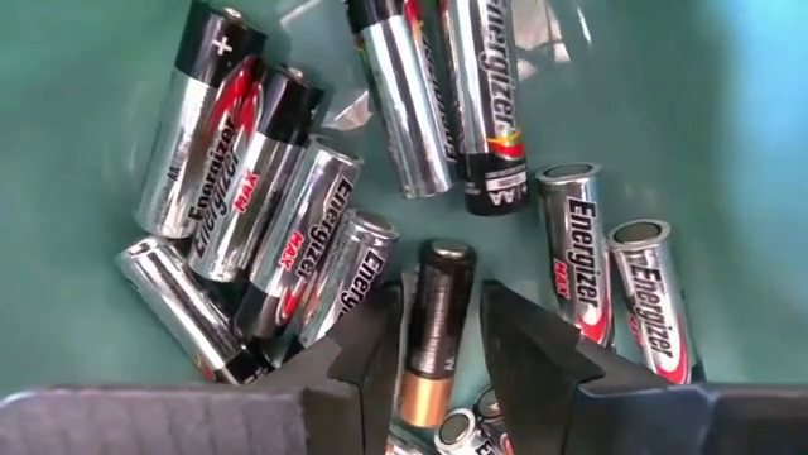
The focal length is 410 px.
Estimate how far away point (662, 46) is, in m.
0.079
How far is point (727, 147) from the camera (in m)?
0.086
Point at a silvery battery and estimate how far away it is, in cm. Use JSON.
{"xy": [568, 181], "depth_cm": 8.2}
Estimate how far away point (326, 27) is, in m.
0.082
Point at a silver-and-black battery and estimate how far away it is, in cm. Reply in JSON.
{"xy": [282, 100], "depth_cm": 8.1}
